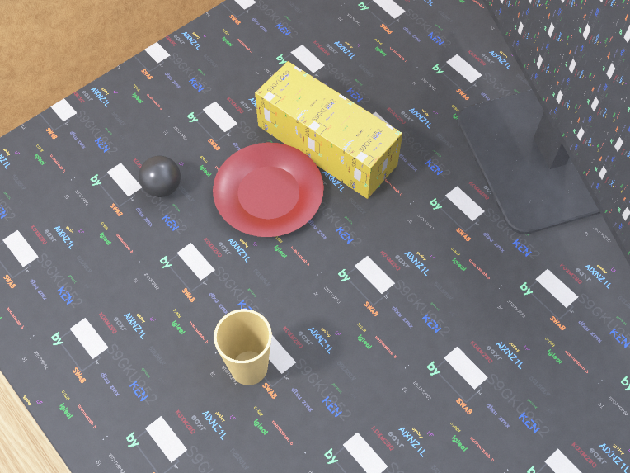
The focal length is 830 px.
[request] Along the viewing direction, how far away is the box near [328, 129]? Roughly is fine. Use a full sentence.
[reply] The box near [328, 129] has a depth from the camera of 1116mm.
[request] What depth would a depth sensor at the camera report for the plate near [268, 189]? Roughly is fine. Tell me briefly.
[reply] The depth of the plate near [268, 189] is 1160mm.
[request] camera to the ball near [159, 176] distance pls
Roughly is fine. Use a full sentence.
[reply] In camera coordinates, the ball near [159, 176] has a depth of 1113mm.
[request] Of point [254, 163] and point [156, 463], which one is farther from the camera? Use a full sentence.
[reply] In this photo, of point [156, 463] and point [254, 163], the more distant one is point [254, 163].
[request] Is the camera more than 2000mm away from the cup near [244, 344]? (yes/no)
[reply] No
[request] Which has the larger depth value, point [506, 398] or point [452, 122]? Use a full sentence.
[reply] Between point [506, 398] and point [452, 122], the more distant from the lens is point [452, 122].
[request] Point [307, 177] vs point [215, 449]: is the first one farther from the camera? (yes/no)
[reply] Yes
